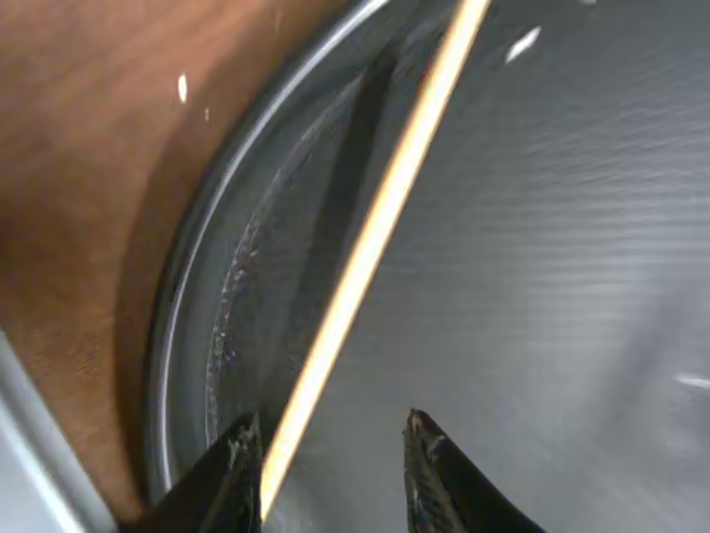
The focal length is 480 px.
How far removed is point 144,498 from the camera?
0.182 metres

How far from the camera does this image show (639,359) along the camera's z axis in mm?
162

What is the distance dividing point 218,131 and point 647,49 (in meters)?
0.136

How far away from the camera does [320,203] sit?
16.1 centimetres

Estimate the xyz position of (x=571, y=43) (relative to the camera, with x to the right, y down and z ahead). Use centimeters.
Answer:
(6.5, -6.7, 14.7)

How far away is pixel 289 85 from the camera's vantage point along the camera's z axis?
14.0 centimetres

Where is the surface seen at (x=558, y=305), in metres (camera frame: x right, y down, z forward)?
(0.067, 0.013, 0.160)

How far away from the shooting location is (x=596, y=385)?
0.164 m

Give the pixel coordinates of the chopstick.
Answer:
(380,222)

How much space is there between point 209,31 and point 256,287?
8.7 cm

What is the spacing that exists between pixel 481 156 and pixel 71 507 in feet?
0.591

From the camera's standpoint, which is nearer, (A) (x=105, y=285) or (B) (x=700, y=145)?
(B) (x=700, y=145)

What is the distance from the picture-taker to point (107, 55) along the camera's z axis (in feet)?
0.526

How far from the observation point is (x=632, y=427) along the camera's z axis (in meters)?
0.165

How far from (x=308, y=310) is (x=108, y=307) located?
7.6 cm

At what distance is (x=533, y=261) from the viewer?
15.8cm

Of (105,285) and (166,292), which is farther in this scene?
(105,285)
